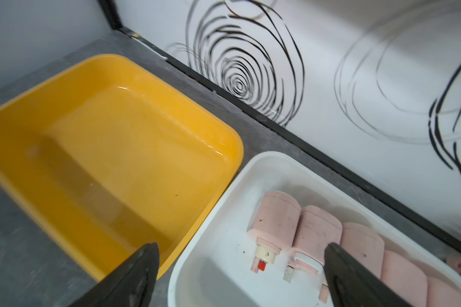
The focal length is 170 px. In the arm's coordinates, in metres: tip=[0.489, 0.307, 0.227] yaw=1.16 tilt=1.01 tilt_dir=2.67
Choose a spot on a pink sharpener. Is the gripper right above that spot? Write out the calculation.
Pink sharpener: at (272, 230)
Where the gripper would land: (228, 261)
Gap right in the picture: about 0.049 m
Gap up in the picture: about 0.029 m
Picture right, in the arm's axes = (cos(yaw), sin(yaw)) = (cos(1.16), sin(1.16)) = (0.399, 0.917)
Picture up, in the arm's axes = (-sin(yaw), cos(yaw)) = (-0.917, 0.399)
Move = gap right * picture right + gap up * picture up = 0.049 * (0.399, 0.917) + 0.029 * (-0.917, 0.399) = (-0.007, 0.057) m
Goal = tip + move = (0.489, 0.307) + (-0.007, 0.057) = (0.482, 0.364) m
Distance to move = sqrt((-0.007)^2 + 0.057^2) = 0.057 m
Lined up (within 0.02 m)? 0.057 >= 0.02, so no
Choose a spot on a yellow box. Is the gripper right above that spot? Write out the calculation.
Yellow box: at (119, 161)
Where the gripper would land: (228, 261)
Gap right in the picture: about -0.208 m
Gap up in the picture: about 0.145 m
Picture right, in the arm's axes = (cos(yaw), sin(yaw)) = (cos(1.16), sin(1.16)) = (0.399, 0.917)
Picture up, in the arm's axes = (-sin(yaw), cos(yaw)) = (-0.917, 0.399)
Move = gap right * picture right + gap up * picture up = -0.208 * (0.399, 0.917) + 0.145 * (-0.917, 0.399) = (-0.216, -0.133) m
Goal = tip + move = (0.489, 0.307) + (-0.216, -0.133) = (0.273, 0.174) m
Distance to move = sqrt((-0.216)^2 + (-0.133)^2) = 0.254 m
Lined up (within 0.02 m)? 0.254 >= 0.02, so no
